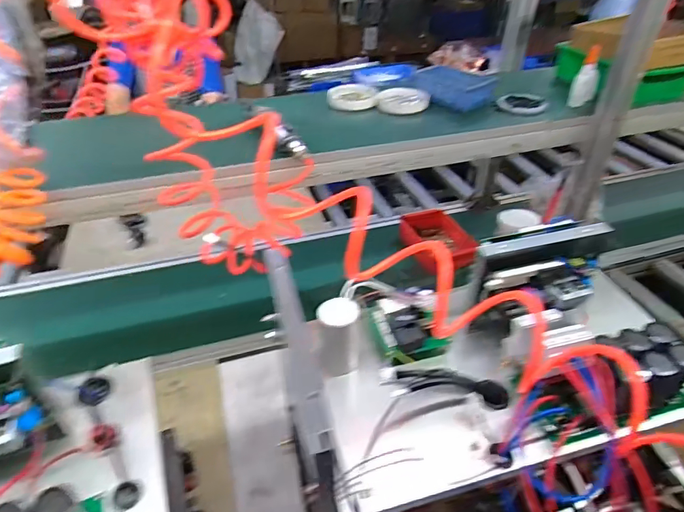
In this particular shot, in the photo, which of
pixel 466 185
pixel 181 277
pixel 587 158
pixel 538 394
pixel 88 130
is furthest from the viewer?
pixel 466 185

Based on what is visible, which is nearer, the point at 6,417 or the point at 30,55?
the point at 6,417

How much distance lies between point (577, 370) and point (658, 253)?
1102mm

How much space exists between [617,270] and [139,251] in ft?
4.331

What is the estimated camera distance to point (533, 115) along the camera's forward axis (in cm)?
90.6

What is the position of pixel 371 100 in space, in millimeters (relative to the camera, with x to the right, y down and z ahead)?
(59, -318, 951)

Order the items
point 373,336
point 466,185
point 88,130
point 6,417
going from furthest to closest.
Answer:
1. point 466,185
2. point 88,130
3. point 373,336
4. point 6,417

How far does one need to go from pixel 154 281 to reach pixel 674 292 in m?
1.449

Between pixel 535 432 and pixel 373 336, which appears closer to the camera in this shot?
pixel 535 432

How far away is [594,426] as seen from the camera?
1.648 ft

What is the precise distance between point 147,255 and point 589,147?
1.097 m

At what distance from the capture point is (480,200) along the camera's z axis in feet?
4.575

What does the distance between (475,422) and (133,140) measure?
2.623 ft

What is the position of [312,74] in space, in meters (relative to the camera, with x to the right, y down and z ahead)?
(-0.143, -0.874, 2.233)

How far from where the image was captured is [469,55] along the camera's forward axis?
2223 millimetres

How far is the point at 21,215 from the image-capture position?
26.30 inches

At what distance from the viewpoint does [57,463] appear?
490mm

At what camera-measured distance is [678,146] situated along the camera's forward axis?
6.290 feet

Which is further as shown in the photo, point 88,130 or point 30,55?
point 88,130

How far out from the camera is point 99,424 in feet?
1.672

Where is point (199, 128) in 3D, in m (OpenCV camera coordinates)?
(-0.172, -0.154, 0.561)

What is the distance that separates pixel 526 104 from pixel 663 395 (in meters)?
0.605

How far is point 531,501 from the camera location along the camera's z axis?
1.519 feet
